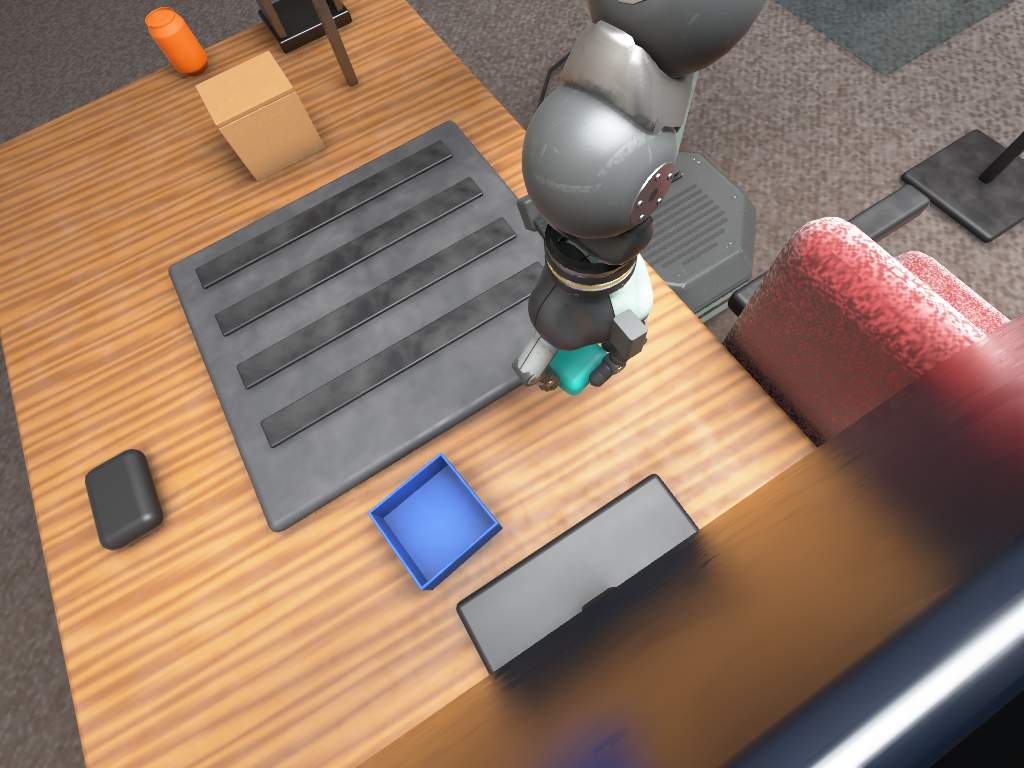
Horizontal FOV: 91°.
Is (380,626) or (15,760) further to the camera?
(15,760)

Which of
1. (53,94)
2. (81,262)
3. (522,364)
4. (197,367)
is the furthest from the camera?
(53,94)

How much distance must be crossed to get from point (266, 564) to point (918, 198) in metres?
1.06

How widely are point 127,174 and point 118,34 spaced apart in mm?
2245

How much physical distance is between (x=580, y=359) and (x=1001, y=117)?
210.8 centimetres

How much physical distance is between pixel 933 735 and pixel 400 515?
1.874 feet

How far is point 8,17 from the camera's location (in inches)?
95.84

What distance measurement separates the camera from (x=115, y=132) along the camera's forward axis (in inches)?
34.42

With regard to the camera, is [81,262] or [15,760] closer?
[81,262]

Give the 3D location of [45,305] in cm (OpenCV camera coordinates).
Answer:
(-68.8, -11.6, 74.1)

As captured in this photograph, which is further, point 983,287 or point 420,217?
point 983,287

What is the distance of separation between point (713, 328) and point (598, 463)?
3.397 feet

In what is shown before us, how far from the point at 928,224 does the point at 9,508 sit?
2.83 m

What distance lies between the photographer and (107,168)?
0.84m

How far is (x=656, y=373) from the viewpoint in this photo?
1.999 feet

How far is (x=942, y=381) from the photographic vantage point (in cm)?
21.1

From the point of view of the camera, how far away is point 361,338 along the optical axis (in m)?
0.64

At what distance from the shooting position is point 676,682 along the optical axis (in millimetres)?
61

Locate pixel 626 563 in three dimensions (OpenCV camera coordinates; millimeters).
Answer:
(118, 185, 517)

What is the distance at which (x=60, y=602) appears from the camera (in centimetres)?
57.2

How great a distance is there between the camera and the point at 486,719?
0.447ft

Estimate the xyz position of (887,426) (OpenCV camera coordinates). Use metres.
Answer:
(0.137, 0.015, 0.183)

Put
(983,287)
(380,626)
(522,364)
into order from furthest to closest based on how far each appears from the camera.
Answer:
(983,287)
(380,626)
(522,364)
